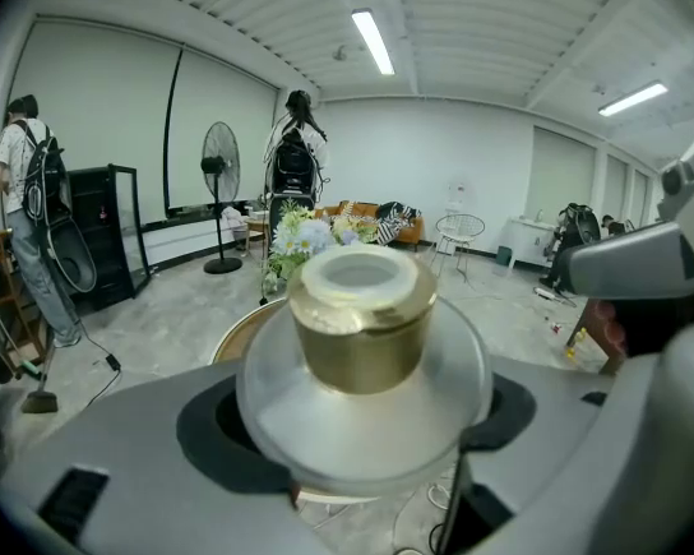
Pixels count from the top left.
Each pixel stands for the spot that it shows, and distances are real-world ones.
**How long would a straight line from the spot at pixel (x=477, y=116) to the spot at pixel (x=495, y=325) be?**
3.35 meters

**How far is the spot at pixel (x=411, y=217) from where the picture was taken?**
3.06 meters

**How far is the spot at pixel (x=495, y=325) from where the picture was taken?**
1.24 meters

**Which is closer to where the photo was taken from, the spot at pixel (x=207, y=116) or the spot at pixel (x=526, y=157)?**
the spot at pixel (x=207, y=116)

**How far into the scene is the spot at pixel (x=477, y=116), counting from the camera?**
2.15 meters

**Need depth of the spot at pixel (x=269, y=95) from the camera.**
2.24 meters

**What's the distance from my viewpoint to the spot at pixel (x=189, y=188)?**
1.82 meters

